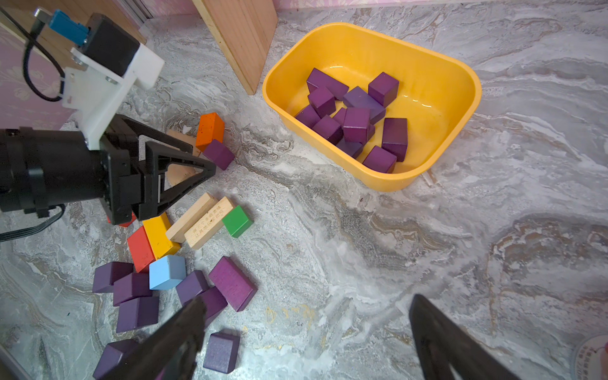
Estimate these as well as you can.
Query: Viewed from the camera, which direction does the purple cube located at (110,272) move if it trades places with the purple brick located at (237,288): right or left?
Result: Right.
Query: Which vertical rule-of-thirds line is the purple cube located at (110,272) farther from: right or left?
Result: Right.
Query: Seen from the wrist camera, should the robot steer its gripper right or left to approach the purple brick located at (237,288)?
Result: Left.
